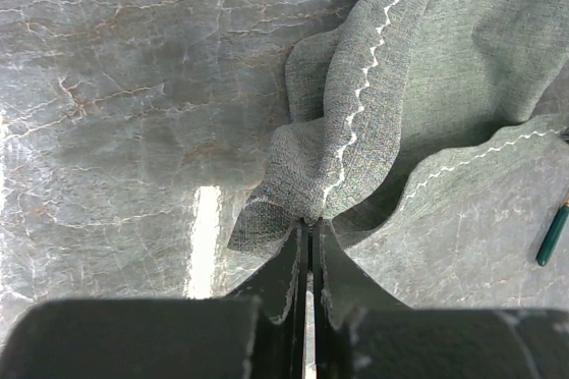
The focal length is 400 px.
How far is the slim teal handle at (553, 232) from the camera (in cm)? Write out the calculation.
Physical size ≈ 8.5 cm
Endpoints: (539, 265), (565, 205)
Apparent size = √((565 − 539)² + (265 − 205)²) = 65 px
Depth = focal length × physical size / apparent size = 400 × 8.5 / 65 = 52.3 cm
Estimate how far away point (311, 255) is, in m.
0.11
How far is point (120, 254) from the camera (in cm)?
22.9
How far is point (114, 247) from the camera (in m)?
0.23
